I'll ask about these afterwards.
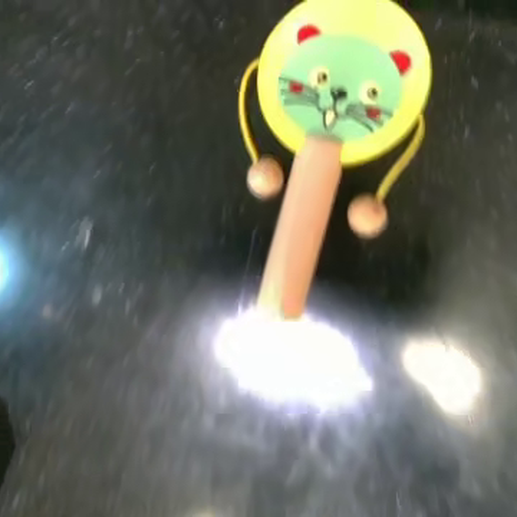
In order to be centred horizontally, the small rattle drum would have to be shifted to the left.
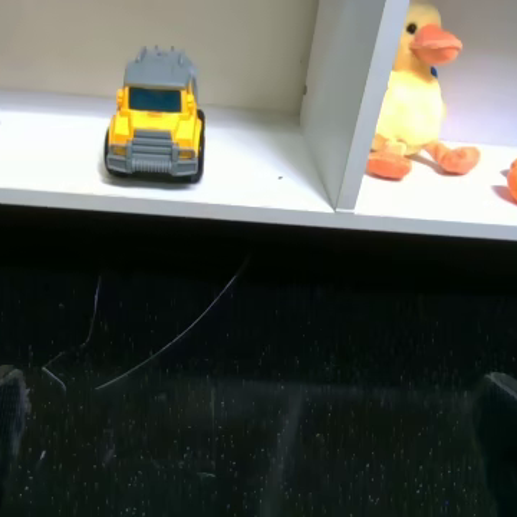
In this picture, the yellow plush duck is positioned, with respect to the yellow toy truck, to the right.
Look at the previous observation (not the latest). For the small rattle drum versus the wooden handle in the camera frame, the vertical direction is up.
